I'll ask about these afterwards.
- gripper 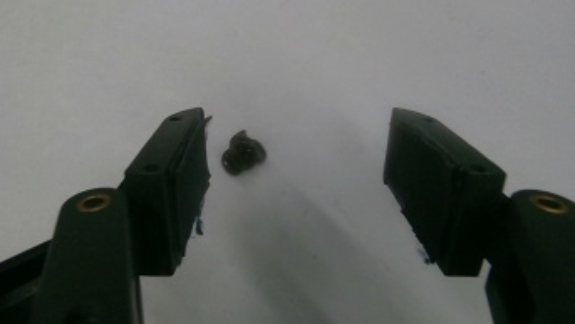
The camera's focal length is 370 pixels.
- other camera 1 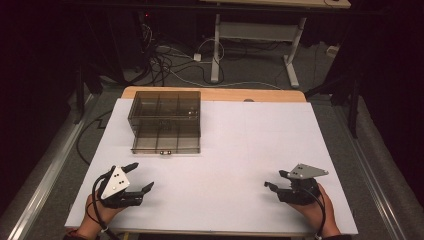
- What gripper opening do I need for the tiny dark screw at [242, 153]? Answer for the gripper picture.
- 0.6 inches
